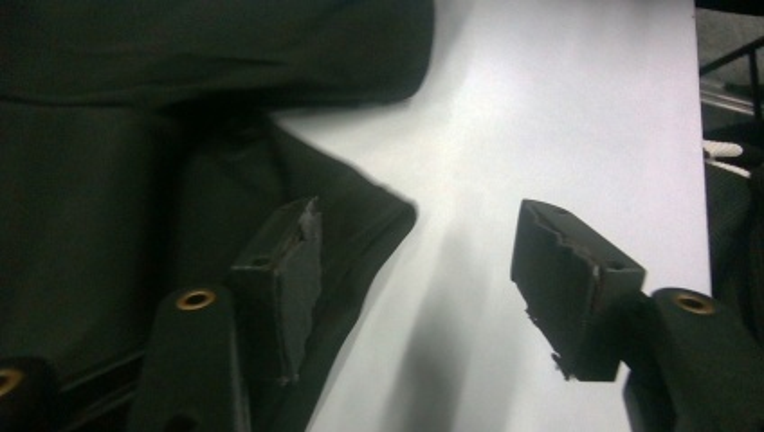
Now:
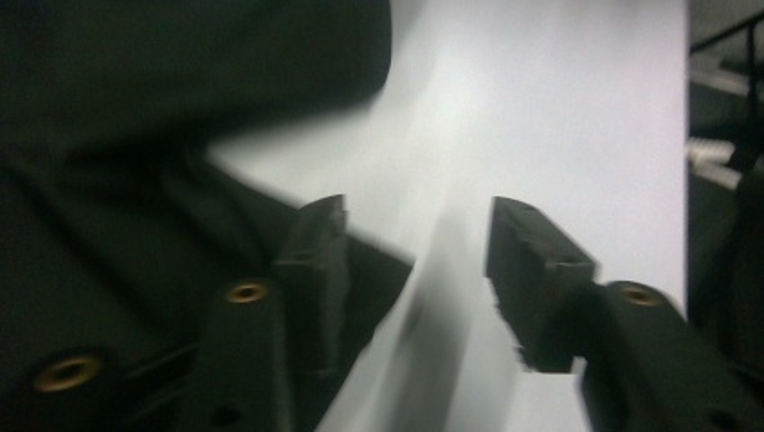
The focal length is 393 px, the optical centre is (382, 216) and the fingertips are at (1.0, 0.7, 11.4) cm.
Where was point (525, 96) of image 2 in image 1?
[551, 97]
